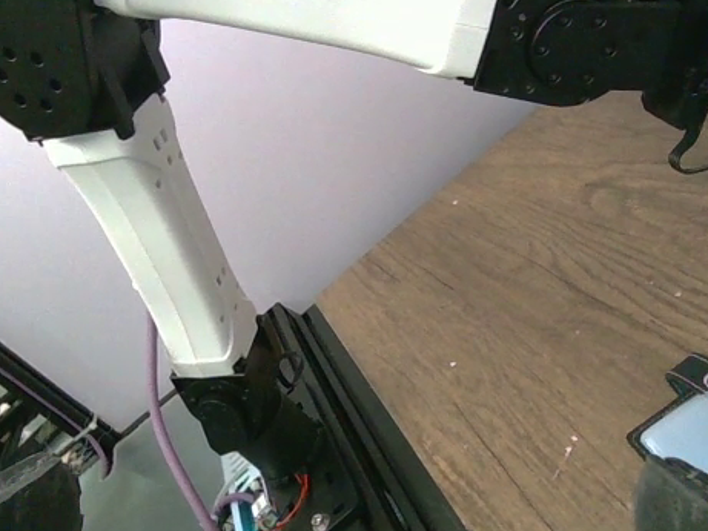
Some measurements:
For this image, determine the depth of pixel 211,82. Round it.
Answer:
about 70 centimetres
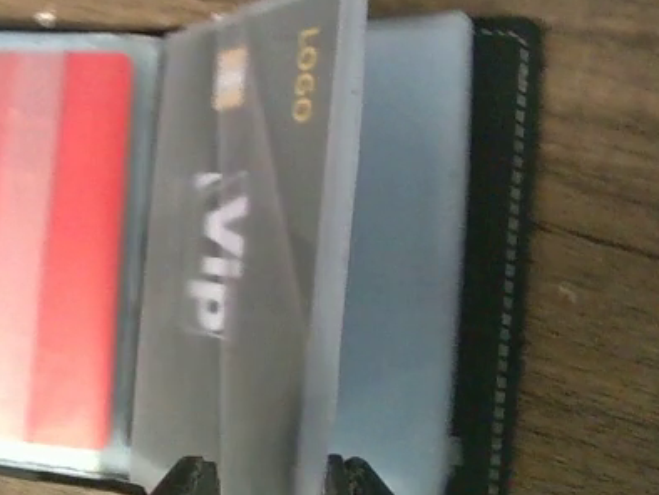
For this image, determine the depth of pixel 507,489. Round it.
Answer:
about 13 centimetres
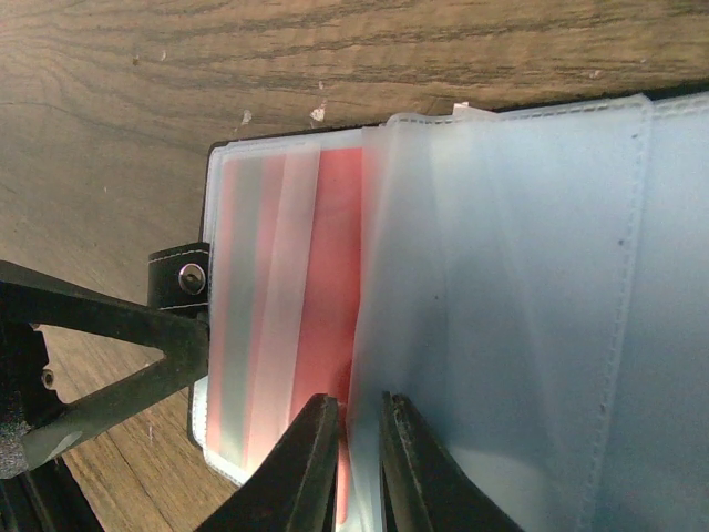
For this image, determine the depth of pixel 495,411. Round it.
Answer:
about 8 centimetres
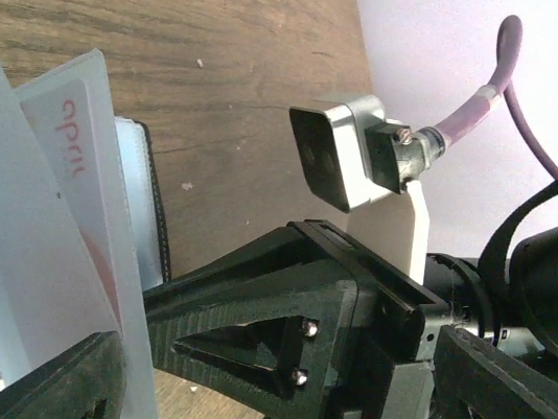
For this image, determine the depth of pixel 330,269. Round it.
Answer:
about 15 centimetres
